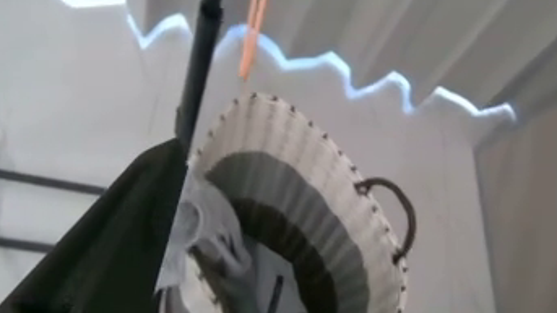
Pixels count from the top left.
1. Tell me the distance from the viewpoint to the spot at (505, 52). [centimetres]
135.7
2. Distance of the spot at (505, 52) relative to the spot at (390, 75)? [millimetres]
330
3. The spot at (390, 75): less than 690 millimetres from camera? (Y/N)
N
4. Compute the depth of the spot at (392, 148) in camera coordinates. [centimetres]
146.0
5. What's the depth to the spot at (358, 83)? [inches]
59.0
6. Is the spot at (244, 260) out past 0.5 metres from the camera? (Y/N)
Y
